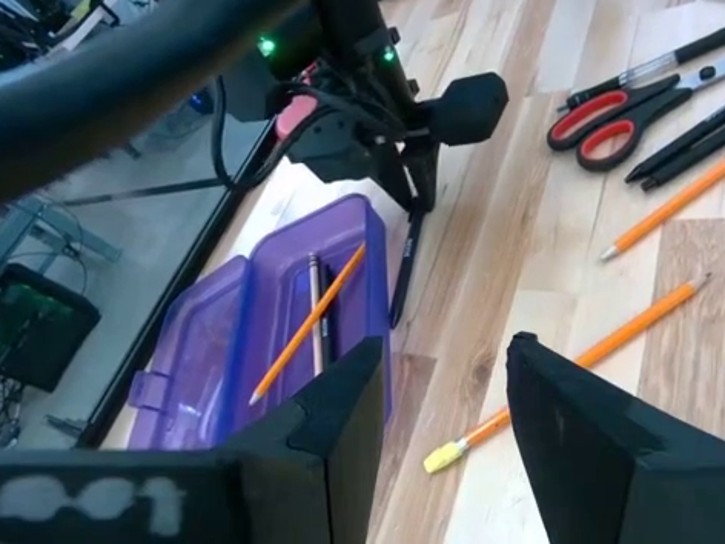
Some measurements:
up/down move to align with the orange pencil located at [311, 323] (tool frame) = Down 129 mm.
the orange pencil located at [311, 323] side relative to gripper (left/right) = Left.
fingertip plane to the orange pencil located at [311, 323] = 285 mm.
